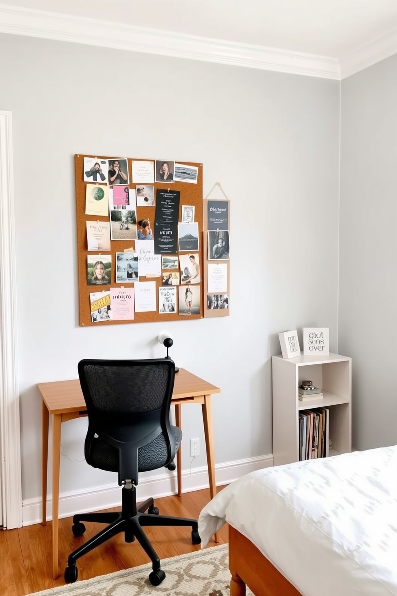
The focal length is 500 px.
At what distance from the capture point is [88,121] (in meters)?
2.78

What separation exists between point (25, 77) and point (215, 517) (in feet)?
7.64

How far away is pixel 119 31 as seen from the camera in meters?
2.79

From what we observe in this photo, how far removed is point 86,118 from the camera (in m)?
2.77

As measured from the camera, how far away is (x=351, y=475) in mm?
1792

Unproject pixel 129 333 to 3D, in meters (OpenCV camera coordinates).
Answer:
(-0.41, 0.20, 2.94)

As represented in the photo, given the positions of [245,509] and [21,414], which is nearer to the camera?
[245,509]

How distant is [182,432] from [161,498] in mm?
487

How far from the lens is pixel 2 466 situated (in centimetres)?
268

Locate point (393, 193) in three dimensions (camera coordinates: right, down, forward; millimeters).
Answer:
(1171, -626, 3021)

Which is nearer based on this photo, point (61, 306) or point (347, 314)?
point (61, 306)

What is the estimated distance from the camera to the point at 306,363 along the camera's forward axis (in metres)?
3.12

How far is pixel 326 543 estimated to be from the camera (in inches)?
55.4

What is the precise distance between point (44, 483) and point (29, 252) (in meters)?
1.22

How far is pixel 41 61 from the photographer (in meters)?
2.65

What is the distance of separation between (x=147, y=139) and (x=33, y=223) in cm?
82

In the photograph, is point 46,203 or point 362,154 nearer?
point 46,203

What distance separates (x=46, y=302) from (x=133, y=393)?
2.81 ft

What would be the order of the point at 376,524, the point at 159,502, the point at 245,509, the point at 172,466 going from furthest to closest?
the point at 159,502 → the point at 172,466 → the point at 245,509 → the point at 376,524

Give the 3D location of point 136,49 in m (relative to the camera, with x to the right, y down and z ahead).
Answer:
(-0.35, -1.41, 2.85)

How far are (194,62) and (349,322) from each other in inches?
76.3

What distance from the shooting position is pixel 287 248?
3.35 m

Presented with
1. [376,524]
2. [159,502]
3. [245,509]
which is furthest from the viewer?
[159,502]
